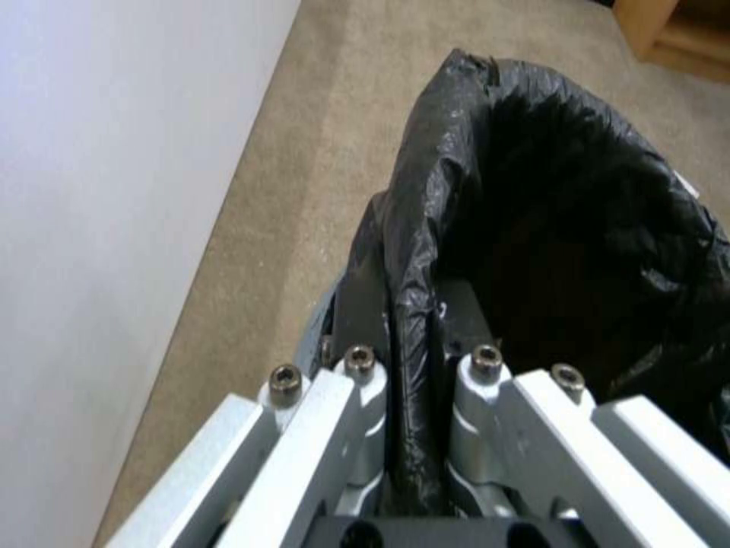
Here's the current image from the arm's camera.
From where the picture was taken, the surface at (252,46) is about 0.694 m away.
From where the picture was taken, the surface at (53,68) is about 0.281 m away.
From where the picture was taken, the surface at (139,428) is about 0.477 m away.
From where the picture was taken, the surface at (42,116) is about 0.277 m away.
